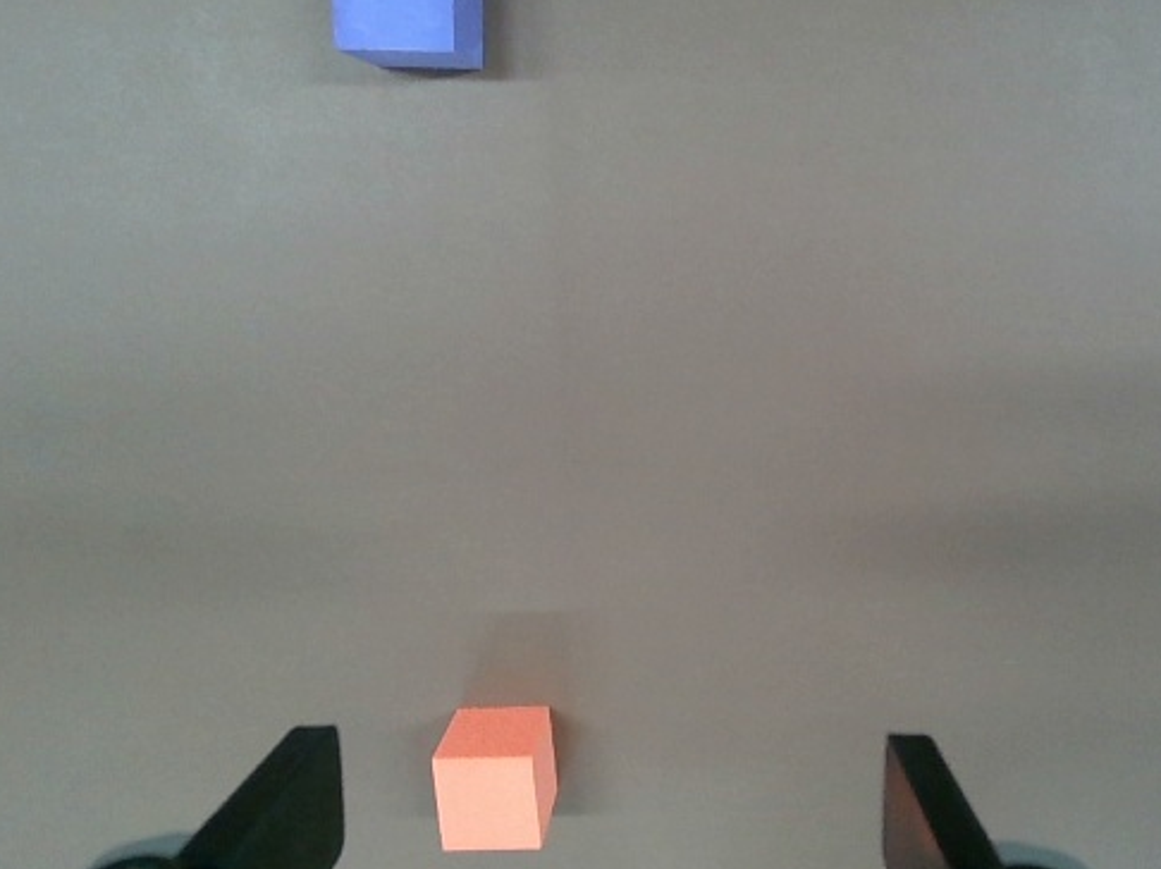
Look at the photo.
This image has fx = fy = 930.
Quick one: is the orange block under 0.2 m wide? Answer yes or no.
yes

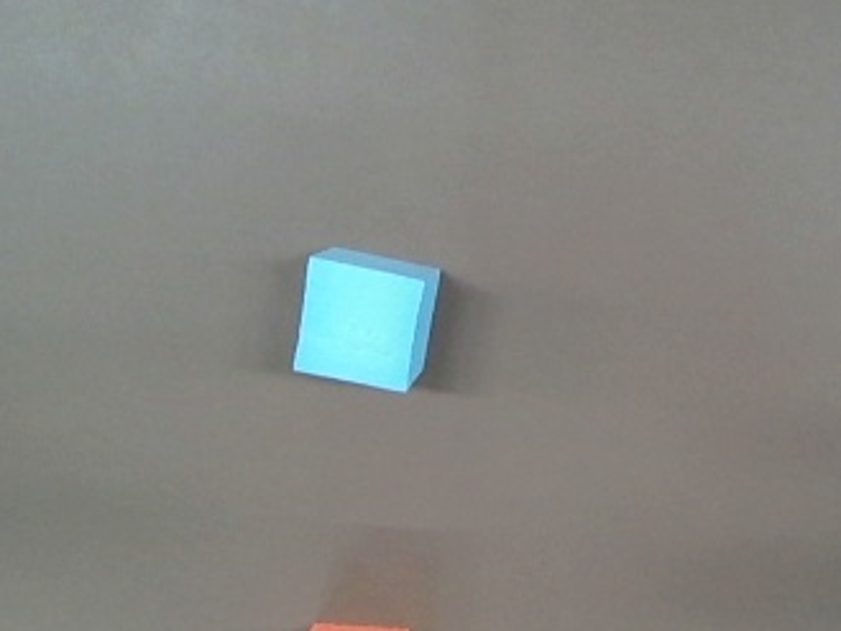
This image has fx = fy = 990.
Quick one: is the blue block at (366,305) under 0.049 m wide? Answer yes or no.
no

